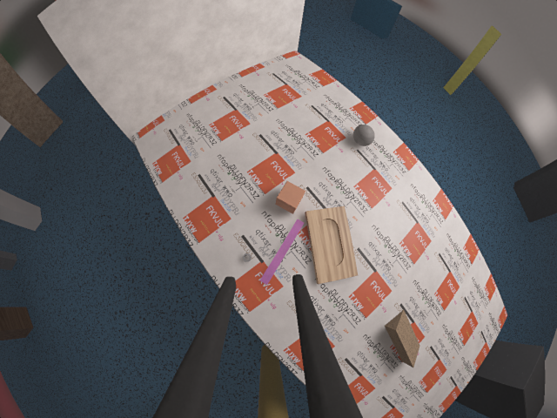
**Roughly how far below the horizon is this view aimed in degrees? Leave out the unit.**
74

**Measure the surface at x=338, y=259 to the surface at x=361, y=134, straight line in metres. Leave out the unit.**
0.30

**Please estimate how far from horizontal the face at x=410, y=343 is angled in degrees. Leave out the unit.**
39

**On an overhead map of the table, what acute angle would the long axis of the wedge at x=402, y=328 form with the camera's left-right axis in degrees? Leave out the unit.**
61

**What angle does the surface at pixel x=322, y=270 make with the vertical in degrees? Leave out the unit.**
90

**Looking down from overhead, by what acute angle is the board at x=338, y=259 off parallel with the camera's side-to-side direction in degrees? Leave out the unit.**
82

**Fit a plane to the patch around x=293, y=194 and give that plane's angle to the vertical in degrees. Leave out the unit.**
90

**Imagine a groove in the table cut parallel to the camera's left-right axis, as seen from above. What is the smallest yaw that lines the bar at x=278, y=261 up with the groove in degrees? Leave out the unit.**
59

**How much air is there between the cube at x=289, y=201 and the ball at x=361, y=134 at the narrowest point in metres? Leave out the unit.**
0.20

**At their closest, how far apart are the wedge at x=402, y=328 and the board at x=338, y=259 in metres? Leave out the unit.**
0.14

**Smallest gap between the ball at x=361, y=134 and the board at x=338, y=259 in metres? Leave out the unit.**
0.17

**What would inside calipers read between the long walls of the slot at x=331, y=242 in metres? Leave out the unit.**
0.04

